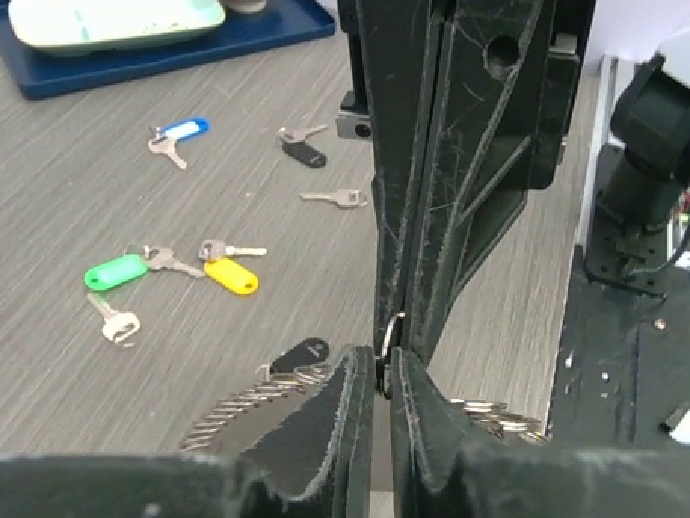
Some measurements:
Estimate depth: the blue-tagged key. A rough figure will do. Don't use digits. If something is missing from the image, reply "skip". fifty-eight centimetres
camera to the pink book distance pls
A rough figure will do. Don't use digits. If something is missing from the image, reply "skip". skip
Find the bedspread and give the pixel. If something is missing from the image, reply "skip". skip
